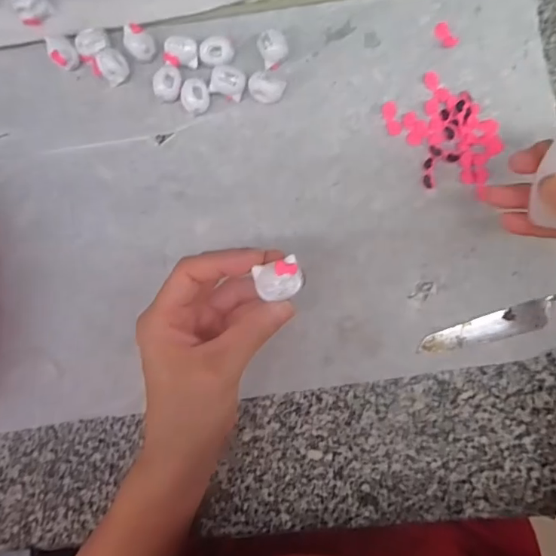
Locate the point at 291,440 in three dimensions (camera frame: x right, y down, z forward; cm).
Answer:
(1.0, 12.3, 36.0)

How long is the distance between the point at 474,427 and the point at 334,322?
0.127 metres

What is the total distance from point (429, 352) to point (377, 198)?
12.1 centimetres

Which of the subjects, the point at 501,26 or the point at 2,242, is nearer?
the point at 501,26

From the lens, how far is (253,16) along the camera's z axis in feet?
1.195

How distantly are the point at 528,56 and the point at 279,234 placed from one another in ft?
0.731

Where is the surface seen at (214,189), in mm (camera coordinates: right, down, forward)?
(-49, -68, 368)

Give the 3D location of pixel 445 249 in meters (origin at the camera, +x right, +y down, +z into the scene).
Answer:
(0.123, -0.021, 0.350)

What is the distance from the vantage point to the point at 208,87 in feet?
1.168

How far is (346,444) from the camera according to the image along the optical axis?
0.356 metres

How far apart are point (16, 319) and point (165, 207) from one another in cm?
15.3

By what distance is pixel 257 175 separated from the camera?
36.2cm

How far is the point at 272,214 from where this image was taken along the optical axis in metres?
0.360

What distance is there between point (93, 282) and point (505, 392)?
12.81 inches

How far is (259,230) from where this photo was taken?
14.17 inches

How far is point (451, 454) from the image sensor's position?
0.351m

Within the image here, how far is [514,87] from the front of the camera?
0.350 meters

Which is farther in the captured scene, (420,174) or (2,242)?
(2,242)

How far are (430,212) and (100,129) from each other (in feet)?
0.866

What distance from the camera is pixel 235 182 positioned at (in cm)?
36.5

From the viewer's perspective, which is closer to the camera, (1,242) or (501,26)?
(501,26)
